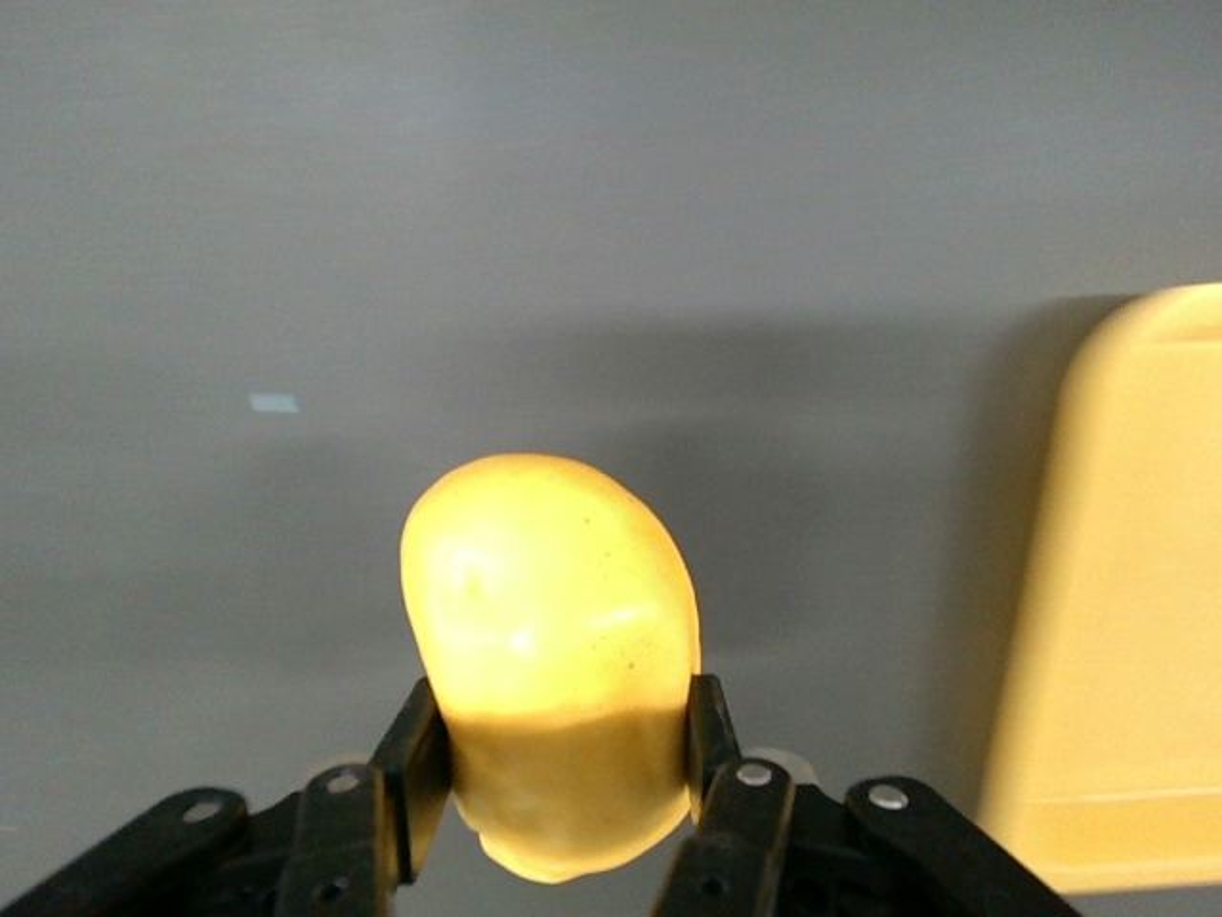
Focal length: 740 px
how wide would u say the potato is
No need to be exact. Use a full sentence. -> The real-world width of the potato is close to 52 mm.
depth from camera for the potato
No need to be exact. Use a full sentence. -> From the lens, the potato is about 125 mm away.
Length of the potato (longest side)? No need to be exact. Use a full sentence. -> The span of the potato along its longest direction is 80 mm.
